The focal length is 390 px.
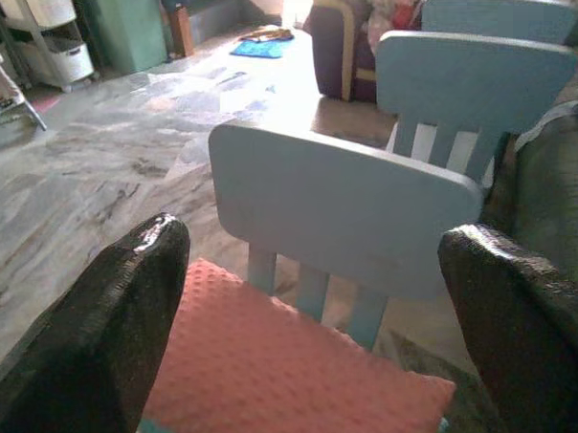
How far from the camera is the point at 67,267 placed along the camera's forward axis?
3.902 feet

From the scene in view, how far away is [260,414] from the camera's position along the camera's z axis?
0.417m

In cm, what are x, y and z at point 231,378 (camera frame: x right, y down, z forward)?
(-6.6, 18.6, 44.5)

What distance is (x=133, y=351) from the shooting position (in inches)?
2.73

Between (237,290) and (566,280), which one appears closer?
(566,280)

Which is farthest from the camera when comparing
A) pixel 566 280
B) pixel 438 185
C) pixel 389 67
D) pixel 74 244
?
pixel 74 244

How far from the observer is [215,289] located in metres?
0.563

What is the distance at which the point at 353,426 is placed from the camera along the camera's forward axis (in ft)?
1.344

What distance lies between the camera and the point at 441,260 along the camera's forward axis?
10.5 centimetres

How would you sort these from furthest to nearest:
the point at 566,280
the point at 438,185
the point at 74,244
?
the point at 74,244 → the point at 438,185 → the point at 566,280

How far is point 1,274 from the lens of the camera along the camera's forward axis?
1.180 metres

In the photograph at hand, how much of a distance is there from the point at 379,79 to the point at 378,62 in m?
0.039

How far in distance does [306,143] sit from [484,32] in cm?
80.0

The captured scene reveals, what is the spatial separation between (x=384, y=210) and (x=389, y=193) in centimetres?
2.4

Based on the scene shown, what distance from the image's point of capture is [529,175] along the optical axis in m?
0.880

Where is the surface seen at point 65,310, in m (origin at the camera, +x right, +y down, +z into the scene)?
(-0.036, 0.015, 0.062)

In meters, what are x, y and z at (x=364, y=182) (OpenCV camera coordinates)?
(0.090, -0.041, 0.472)

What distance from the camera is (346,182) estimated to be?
1.583 ft

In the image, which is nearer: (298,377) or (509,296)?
(509,296)

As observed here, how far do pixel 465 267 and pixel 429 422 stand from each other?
40.2cm

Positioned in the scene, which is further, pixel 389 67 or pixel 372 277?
pixel 389 67

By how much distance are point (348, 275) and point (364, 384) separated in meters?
0.146

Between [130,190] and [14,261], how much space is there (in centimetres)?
43.0
